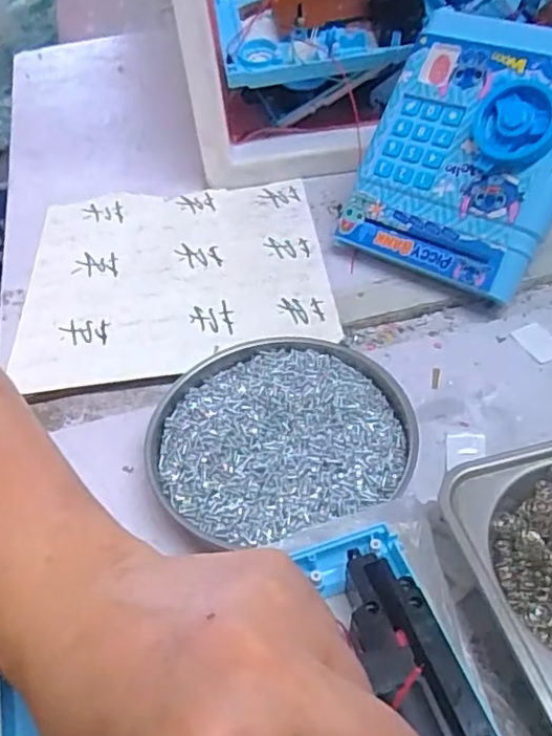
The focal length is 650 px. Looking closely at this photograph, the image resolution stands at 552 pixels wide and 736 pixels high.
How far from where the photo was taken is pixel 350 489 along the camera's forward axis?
309 millimetres

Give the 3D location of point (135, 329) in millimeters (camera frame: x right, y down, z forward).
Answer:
(-92, -25, 425)

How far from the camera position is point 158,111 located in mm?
670

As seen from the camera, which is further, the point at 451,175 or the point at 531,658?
the point at 451,175

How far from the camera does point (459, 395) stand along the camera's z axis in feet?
1.218

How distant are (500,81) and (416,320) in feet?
0.501

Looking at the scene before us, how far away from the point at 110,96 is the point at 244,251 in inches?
13.25

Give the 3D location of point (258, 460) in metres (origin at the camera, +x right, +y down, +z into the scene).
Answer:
(-0.009, 0.048, 0.330)

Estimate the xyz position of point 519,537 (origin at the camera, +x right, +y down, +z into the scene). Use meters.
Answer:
(0.102, 0.071, 0.270)

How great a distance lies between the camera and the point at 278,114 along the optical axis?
55.5 cm

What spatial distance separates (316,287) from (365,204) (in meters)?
0.065

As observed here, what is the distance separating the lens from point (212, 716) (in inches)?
5.85

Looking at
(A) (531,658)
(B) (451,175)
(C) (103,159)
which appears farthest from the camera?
(C) (103,159)

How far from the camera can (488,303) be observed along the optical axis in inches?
16.60

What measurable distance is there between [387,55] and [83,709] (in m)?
0.487

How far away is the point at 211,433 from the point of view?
341 mm

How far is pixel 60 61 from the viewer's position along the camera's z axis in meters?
0.774

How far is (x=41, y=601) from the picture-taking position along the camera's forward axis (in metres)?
0.195

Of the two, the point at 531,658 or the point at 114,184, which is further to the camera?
the point at 114,184

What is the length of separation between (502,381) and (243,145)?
30.1cm

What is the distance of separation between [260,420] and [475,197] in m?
0.198

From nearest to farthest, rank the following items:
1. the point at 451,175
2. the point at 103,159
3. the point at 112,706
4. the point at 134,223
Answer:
the point at 112,706
the point at 451,175
the point at 134,223
the point at 103,159
